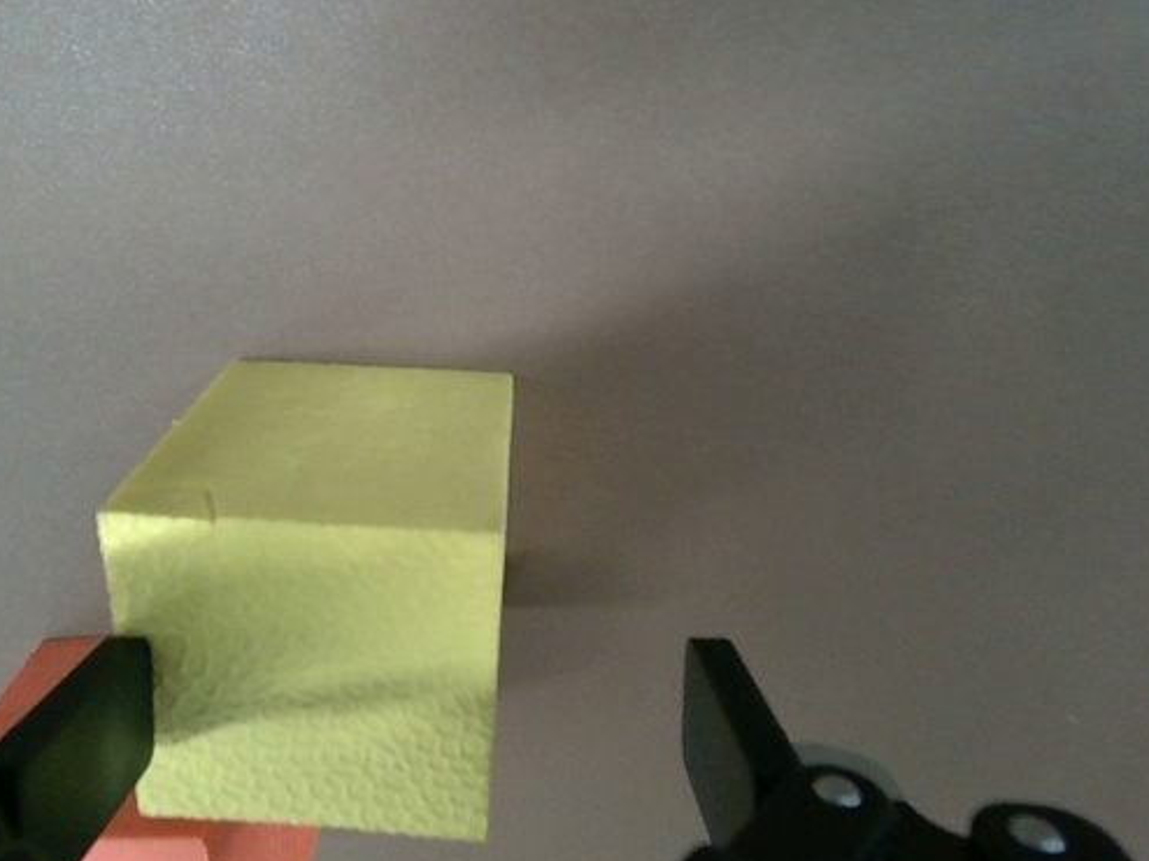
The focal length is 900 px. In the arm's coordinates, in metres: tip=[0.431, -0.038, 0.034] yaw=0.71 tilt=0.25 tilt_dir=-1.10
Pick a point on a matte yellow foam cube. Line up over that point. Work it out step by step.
Matte yellow foam cube: pixel (308, 541)
Going straight down, the gripper lands at: (420, 683)
Gap right in the image ~ -0.012 m
Gap up in the image ~ 0.042 m
Image right, in the arm's axes = (cos(yaw), sin(yaw)) = (cos(0.71), sin(0.71)) = (0.758, 0.652)
Image up, in the arm's axes = (-sin(yaw), cos(yaw)) = (-0.652, 0.758)
Move = gap right * image right + gap up * image up = -0.012 * (0.758, 0.652) + 0.042 * (-0.652, 0.758) = (-0.036, 0.024) m
Target = tip + move = (0.431, -0.038) + (-0.036, 0.024) = (0.395, -0.014) m
Distance to move = sqrt((-0.036)**2 + 0.024**2) = 0.043 m
Lined up to begin with (within 0.02 m)? 0.043 >= 0.02, so no
